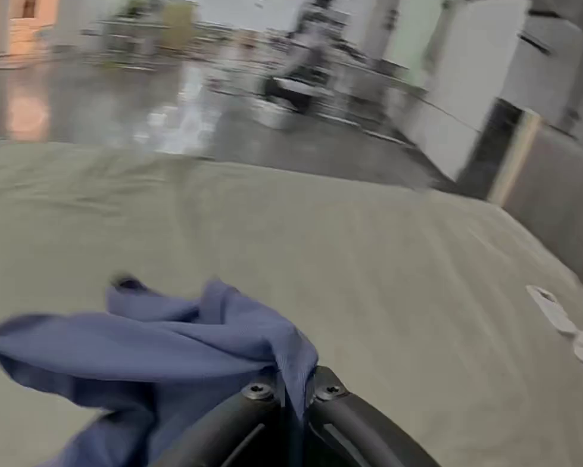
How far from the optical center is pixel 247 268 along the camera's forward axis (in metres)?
0.537

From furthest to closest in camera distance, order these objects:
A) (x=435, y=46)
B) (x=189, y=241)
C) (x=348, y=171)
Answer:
(x=435, y=46), (x=348, y=171), (x=189, y=241)

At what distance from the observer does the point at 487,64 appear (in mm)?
2280

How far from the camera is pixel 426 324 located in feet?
1.661

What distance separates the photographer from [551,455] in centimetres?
30.9

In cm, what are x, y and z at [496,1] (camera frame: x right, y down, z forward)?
(178.4, -200.9, 213.2)

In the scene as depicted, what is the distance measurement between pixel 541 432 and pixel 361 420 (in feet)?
1.616

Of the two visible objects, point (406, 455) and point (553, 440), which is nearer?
point (406, 455)

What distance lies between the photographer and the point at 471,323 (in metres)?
0.527

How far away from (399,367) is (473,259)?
0.426m

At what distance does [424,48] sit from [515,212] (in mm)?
3224

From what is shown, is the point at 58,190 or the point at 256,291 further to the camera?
the point at 58,190

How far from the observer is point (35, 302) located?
0.362 meters

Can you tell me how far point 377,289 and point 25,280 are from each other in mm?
556

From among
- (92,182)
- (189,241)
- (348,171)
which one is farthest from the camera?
(348,171)

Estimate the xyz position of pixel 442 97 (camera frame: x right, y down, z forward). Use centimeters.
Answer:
(152.8, -136.8, 302.6)

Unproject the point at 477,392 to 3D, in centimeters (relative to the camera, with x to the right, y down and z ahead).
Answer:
(26.1, 22.8, 40.0)

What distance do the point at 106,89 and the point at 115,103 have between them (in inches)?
29.57

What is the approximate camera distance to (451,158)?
278.0cm

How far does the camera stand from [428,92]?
11.027 ft

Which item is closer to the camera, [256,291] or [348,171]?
[256,291]

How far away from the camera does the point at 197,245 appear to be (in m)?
0.554

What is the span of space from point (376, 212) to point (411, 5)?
405.9 centimetres
